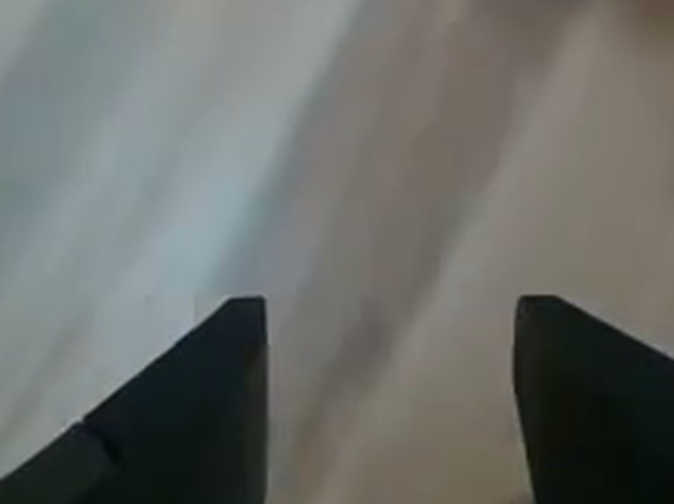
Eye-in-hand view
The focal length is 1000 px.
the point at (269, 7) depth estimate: 18.2 centimeters.
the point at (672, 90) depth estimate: 17.9 centimeters.
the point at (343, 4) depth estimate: 18.2 centimeters.
